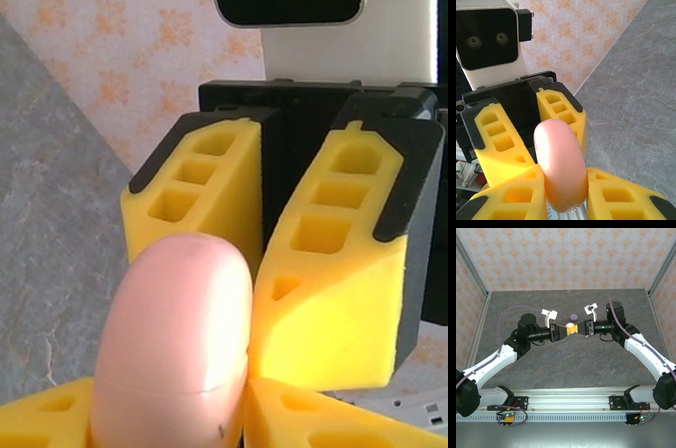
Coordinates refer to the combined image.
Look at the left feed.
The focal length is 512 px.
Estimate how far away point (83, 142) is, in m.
0.660
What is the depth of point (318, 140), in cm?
15.0
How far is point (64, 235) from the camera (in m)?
0.530
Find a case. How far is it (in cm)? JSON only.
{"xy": [177, 366], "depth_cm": 7.0}
